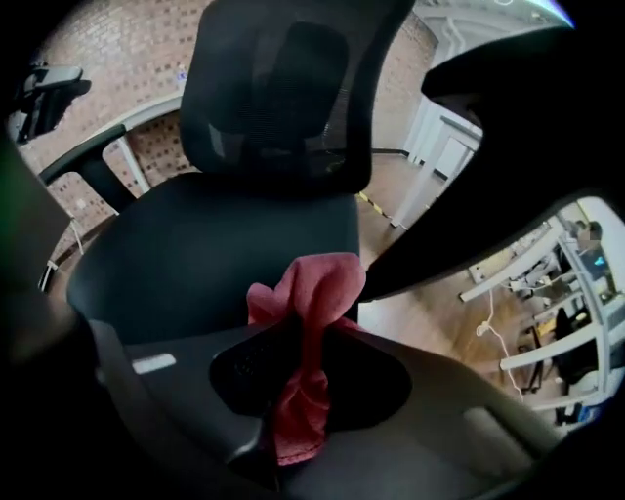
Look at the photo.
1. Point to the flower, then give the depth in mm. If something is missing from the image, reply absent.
absent
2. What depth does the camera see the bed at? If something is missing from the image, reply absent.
absent
3. is the cloth nearer to camera compared to pixel 235,139
Yes or no? If something is missing from the image, reply absent.
Yes.
